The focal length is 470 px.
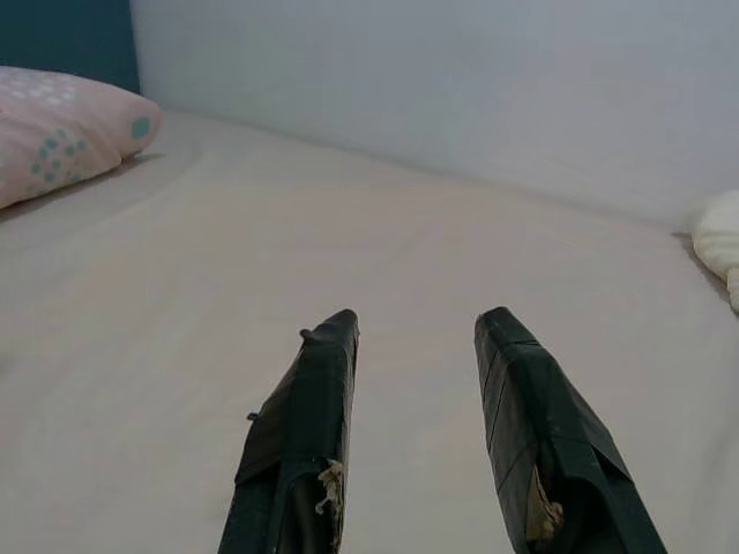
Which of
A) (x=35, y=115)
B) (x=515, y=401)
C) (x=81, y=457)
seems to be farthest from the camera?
(x=35, y=115)

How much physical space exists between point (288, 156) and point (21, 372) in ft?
1.977

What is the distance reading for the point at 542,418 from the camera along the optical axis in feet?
0.224

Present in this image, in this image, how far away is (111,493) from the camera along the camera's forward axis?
0.254m

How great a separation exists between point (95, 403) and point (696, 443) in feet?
1.346

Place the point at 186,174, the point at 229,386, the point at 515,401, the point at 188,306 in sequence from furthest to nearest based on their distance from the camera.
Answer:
the point at 186,174 > the point at 188,306 > the point at 229,386 > the point at 515,401

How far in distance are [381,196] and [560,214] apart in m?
0.293

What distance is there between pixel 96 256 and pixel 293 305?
0.714 ft

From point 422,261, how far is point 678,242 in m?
0.427

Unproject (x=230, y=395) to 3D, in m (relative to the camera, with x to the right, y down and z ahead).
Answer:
(-0.096, 0.085, 0.325)

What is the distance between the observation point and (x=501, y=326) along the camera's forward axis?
94mm

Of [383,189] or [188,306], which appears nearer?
[188,306]

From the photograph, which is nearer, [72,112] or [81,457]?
[81,457]

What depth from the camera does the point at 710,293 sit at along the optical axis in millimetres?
547

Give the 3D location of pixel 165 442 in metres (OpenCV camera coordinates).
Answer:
(-0.124, 0.103, 0.286)

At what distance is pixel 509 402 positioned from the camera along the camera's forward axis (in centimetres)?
7.8

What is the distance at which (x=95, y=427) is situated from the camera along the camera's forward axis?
0.953 ft

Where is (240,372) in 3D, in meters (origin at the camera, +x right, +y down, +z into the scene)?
(-0.095, 0.074, 0.348)

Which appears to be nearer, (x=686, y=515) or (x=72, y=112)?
(x=686, y=515)

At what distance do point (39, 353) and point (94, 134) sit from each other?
395mm

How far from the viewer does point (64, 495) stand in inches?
9.84

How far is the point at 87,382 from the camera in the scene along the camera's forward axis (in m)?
0.324

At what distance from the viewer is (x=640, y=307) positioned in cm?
50.4
